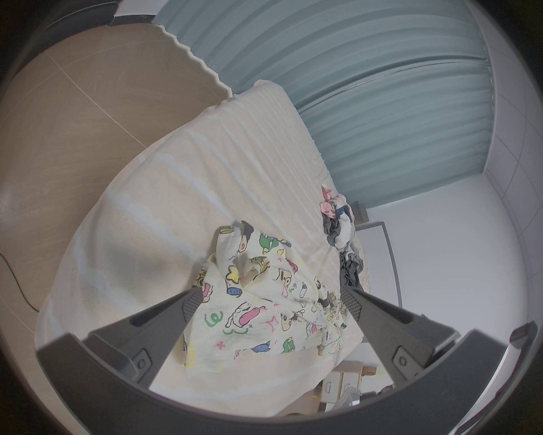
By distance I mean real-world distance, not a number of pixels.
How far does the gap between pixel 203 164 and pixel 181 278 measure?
15.9cm

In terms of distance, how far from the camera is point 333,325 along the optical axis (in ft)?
1.23

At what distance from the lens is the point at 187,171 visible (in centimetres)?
17.8

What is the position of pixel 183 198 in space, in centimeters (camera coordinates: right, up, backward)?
(-10.7, 2.3, -16.4)

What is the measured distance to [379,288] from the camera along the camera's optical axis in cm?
133.7

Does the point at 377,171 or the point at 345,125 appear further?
the point at 377,171

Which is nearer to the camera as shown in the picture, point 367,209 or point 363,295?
point 363,295

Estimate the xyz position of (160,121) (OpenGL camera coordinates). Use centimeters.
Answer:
(-54.2, 47.1, -53.2)

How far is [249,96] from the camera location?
42.3cm

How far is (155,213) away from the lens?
13.2 centimetres

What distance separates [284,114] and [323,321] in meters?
0.85

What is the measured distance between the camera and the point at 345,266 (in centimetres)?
76.7

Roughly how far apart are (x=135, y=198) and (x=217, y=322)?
15.2 centimetres

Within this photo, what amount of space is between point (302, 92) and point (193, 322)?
4.901 ft

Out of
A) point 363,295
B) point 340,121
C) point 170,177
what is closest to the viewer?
point 363,295

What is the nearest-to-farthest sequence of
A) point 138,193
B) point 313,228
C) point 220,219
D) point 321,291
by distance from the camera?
point 138,193 < point 220,219 < point 321,291 < point 313,228

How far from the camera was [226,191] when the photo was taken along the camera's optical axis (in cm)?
22.6

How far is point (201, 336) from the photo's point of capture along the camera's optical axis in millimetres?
98

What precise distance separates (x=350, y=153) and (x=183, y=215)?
1709mm

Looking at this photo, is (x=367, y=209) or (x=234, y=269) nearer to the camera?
(x=234, y=269)

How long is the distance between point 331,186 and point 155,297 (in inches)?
50.37

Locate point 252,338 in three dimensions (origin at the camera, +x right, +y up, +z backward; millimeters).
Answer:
(-21, -143, -143)

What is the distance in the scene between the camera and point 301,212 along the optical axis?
454mm
